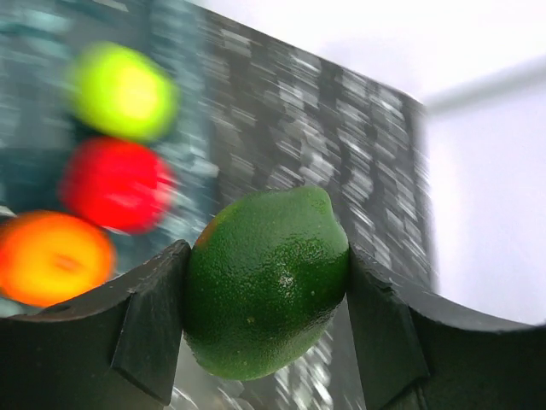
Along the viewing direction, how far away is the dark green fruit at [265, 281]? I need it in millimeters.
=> Approx. 110 mm.
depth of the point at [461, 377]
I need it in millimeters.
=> Approx. 60 mm.
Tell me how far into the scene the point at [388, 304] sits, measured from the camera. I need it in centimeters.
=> Approx. 9.5 cm.
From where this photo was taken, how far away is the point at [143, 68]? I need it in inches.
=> Approx. 11.0 in.
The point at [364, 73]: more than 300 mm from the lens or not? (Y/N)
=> Y.
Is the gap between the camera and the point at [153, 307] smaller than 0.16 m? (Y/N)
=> Y.
